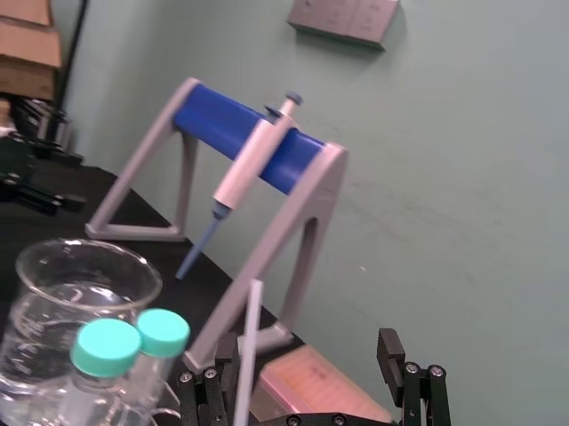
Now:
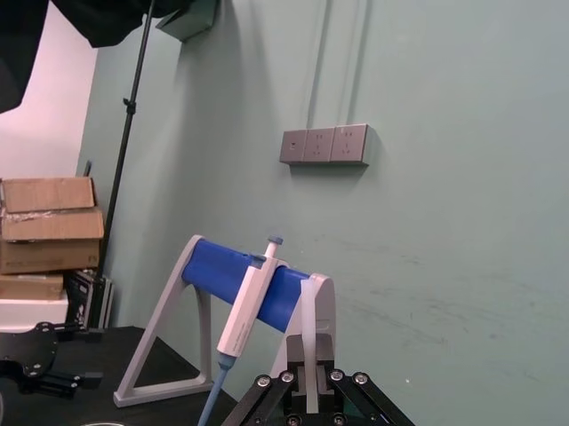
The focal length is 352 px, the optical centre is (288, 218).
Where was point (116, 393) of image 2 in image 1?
[88, 225]
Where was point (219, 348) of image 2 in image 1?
[216, 197]
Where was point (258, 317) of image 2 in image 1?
[260, 175]
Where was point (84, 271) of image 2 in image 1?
[35, 101]
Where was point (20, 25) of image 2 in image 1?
out of view
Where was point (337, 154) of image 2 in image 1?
[355, 29]
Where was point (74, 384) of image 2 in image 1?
[55, 202]
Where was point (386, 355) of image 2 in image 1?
[350, 242]
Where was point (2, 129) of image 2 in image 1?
out of view
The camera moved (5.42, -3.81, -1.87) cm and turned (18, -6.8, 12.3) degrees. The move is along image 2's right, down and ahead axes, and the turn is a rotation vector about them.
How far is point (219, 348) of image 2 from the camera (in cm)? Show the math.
In image 1: (216, 197)
Lens distortion: small
With the camera's turn undone = (216, 197) rotated by (-18, 6.8, -12.3) degrees = (266, 320)
Disparity in x = 266 - 219 = 47 px
Pixels from centre = 266 - 288 = -22 px
Depth = (focal length * move right - pixels from centre * move ahead) / disparity = (352 * 5.42 - (-22) * (-1.87)) / 47 = (1907.84 - 41.14) / 47 = 1866.7 / 47 = 39.7 cm
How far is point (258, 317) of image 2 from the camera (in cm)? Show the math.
In image 1: (260, 175)
Lens distortion: small
With the camera's turn undone = (260, 175) rotated by (-18, 6.8, -12.3) degrees = (305, 288)
Disparity in x = 305 - 258 = 47 px
Pixels from centre = 305 - 288 = 17 px
Depth = (focal length * move right - pixels from centre * move ahead) / disparity = (352 * 5.42 - 17 * (-1.87)) / 47 = (1907.84 - (-31.79)) / 47 = 1939.63 / 47 = 41.3 cm
